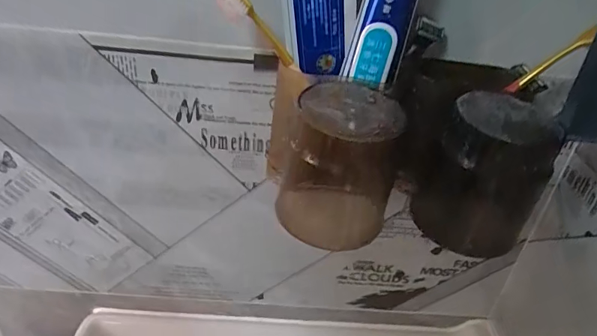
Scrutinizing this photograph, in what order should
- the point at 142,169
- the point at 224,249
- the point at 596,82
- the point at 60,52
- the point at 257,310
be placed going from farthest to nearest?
the point at 257,310 → the point at 224,249 → the point at 142,169 → the point at 60,52 → the point at 596,82

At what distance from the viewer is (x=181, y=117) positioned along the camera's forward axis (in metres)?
0.389

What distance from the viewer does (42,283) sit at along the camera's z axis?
50.2 cm

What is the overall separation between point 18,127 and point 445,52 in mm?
374

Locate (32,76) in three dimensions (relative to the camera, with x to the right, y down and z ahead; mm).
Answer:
(-219, -75, 364)

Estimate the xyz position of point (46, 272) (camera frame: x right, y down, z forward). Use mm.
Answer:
(-279, 116, 491)

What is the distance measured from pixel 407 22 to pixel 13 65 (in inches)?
12.27

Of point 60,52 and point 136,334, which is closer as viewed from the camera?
point 60,52

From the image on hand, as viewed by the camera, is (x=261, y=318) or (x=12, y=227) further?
(x=261, y=318)

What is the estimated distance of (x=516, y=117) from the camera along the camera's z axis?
284mm

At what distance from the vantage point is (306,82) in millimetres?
299

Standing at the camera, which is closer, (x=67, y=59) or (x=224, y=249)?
(x=67, y=59)

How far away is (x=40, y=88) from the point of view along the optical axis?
1.218ft

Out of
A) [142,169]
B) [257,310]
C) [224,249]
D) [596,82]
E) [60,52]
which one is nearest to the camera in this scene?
[596,82]

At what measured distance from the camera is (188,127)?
396mm

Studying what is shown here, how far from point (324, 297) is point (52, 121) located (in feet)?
1.103

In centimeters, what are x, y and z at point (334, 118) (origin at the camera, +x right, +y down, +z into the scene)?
(2.2, -3.0, 27.1)

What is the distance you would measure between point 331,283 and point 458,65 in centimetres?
27.4

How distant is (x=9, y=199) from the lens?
0.437m

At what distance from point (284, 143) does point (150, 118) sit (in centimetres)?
12.8

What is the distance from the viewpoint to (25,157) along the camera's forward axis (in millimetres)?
411

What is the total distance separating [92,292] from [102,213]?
12.0cm

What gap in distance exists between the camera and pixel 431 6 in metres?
0.316
